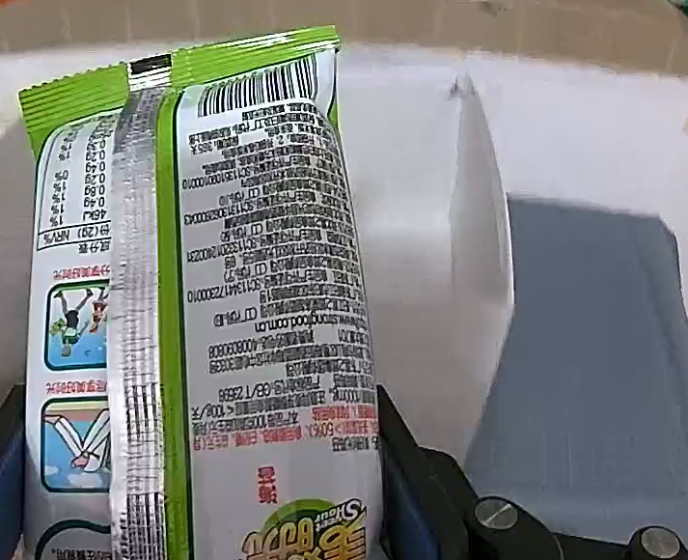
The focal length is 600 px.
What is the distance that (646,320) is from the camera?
36.1 centimetres

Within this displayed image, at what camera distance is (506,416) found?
1.025 feet

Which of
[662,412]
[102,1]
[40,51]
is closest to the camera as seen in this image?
[662,412]

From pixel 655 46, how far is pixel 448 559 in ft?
1.54

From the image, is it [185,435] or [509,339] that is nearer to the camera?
[185,435]

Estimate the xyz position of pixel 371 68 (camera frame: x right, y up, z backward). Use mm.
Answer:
(22, 133, -364)

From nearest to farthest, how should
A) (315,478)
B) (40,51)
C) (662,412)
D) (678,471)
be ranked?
(315,478)
(678,471)
(662,412)
(40,51)

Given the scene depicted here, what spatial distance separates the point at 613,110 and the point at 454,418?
10.77 inches

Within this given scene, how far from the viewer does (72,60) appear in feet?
1.42

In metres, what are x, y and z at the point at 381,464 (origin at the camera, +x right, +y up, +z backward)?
(0.007, -0.030, -0.094)

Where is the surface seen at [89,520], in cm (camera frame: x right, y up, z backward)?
(-3.9, -4.0, -8.4)

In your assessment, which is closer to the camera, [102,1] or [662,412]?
[662,412]

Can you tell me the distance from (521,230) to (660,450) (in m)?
0.19

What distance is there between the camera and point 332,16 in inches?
17.37

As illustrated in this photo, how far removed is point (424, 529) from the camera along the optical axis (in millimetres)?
79

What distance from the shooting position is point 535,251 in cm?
41.0

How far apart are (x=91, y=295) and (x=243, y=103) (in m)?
0.05

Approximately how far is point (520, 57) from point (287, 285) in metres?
0.35

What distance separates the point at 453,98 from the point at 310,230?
291mm

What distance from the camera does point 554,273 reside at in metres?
0.39

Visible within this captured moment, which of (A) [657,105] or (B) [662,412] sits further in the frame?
(A) [657,105]

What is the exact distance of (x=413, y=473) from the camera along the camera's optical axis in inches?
3.53

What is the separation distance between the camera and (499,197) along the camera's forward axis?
0.850 ft
